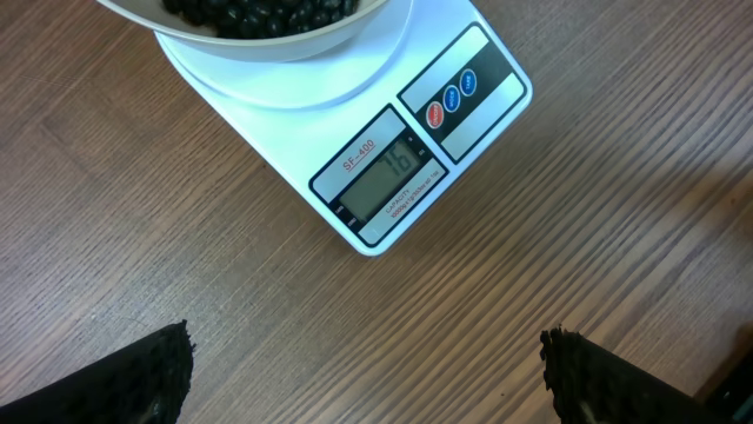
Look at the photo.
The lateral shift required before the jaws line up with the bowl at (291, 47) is 31 millimetres to the left.
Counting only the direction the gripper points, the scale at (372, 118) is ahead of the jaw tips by 151 millimetres.
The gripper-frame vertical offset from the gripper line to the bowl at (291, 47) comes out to 65 millimetres up.
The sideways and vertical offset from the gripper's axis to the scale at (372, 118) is 3 millimetres to the left and 24 millimetres up.
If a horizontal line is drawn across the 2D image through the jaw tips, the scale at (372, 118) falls above it.
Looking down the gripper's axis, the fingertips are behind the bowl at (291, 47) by 83 millimetres.
